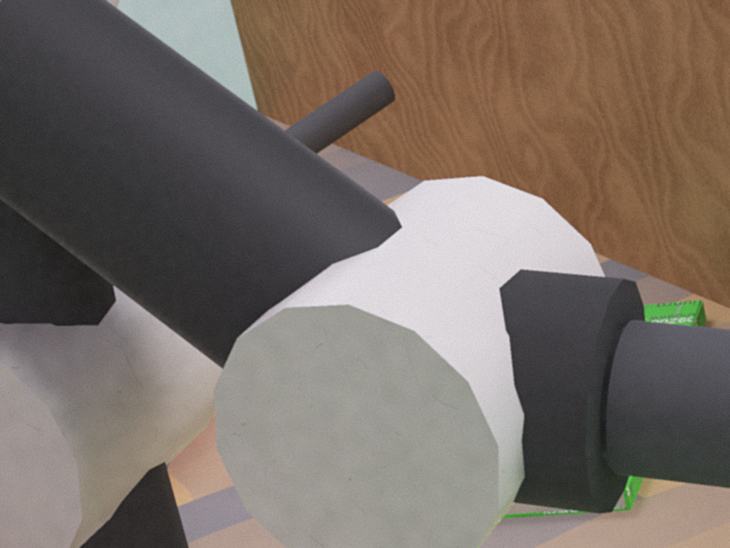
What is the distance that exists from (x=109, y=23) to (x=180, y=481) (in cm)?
41.7

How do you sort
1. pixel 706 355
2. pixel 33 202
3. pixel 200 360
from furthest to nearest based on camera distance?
pixel 200 360 > pixel 33 202 > pixel 706 355

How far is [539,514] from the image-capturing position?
42.26 inches

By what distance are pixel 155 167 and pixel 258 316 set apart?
0.206ft

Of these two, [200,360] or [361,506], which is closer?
[361,506]

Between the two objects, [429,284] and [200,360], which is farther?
[200,360]

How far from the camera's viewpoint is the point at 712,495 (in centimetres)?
105.5

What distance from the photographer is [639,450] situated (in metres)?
0.769

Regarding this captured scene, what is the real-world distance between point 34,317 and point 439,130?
688mm

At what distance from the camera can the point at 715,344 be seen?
76.7 centimetres

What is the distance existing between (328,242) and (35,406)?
134 mm

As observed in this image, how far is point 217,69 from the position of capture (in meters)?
3.445

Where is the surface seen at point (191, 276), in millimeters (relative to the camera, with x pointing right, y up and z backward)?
(-59, -1, -801)

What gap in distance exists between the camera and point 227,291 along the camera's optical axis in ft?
2.613

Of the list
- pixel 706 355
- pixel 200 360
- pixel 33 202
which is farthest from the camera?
pixel 200 360

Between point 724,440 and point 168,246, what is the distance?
0.199m

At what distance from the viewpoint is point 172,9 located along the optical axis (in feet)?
11.141

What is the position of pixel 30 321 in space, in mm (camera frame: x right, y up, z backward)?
(-124, -18, -872)

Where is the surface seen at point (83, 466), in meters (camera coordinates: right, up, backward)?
(-0.102, -0.070, -0.856)

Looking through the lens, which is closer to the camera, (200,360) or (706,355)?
(706,355)

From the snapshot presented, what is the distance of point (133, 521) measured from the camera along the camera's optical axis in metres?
0.909

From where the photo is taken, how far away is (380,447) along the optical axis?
76.6 centimetres

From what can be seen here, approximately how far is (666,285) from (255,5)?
561 mm
